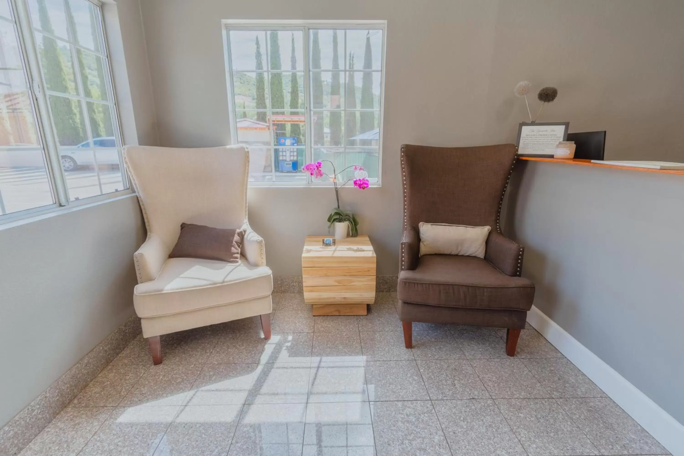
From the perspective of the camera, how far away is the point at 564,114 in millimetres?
2328

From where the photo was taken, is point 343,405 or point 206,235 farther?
point 206,235

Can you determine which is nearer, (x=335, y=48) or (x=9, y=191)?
(x=9, y=191)

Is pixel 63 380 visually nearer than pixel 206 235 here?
Yes

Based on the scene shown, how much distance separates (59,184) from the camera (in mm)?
1578

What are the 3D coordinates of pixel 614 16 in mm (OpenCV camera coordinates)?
(1945, -1509, 2150)

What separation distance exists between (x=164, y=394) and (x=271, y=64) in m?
2.32

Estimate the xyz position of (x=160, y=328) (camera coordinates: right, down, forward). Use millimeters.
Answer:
(-1027, 568, 1707)

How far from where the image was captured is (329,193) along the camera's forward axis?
2.50 metres

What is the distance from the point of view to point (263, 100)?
243 cm

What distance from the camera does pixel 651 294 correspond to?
133cm

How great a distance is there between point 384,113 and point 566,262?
5.21 feet

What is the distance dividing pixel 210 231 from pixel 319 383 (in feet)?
4.01

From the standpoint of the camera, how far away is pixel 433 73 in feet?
7.49

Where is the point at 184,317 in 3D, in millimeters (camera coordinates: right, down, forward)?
(-915, 517, 1750)

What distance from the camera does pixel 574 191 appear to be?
1748mm

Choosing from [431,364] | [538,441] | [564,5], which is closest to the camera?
[538,441]

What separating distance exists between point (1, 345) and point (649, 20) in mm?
4174

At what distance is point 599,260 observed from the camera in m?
1.58

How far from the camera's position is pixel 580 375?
1.67 meters

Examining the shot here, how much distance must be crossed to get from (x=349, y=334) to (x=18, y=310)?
1667mm

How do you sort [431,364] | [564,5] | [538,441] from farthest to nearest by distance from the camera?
[564,5] → [431,364] → [538,441]

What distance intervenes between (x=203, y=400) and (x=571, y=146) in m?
2.49
